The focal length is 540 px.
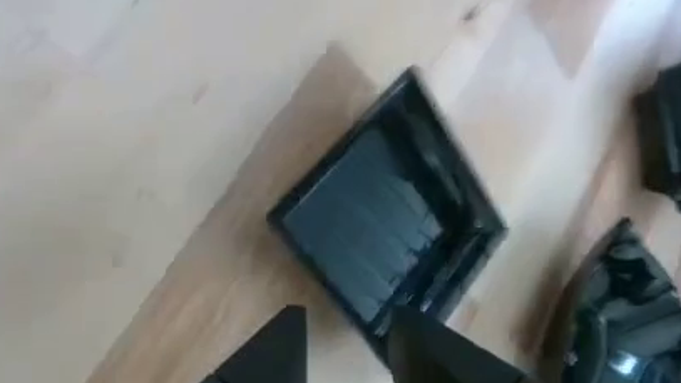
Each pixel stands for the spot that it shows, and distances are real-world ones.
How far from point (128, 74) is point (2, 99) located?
2.6cm

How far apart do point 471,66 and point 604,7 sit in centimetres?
9.1

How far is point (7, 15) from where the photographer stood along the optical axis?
106 millimetres

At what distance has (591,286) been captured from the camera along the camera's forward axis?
20.1cm

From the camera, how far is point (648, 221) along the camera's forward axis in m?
0.26

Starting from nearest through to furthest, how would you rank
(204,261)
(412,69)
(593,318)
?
1. (204,261)
2. (412,69)
3. (593,318)

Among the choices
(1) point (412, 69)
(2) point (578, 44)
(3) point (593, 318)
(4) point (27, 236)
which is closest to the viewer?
(4) point (27, 236)

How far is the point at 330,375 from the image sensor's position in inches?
5.86

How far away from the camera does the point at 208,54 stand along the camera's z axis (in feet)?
0.43

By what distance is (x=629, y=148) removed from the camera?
0.25 metres

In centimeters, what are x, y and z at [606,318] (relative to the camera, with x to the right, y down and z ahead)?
(9.9, 4.8, 20.5)

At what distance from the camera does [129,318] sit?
0.383 ft

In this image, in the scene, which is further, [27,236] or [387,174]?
[387,174]

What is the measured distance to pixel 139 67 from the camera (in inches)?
4.78

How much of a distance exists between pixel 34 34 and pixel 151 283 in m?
0.06

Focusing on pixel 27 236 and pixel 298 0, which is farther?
pixel 298 0

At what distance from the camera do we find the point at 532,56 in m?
0.21

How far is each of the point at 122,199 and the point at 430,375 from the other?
76 millimetres

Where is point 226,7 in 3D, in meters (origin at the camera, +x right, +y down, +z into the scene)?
(-0.028, -0.045, 0.135)

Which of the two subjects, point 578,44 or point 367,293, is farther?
point 578,44

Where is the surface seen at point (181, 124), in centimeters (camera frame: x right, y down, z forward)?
(-3.7, -1.6, 12.7)

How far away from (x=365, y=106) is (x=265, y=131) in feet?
0.11

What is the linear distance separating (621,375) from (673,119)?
113 mm
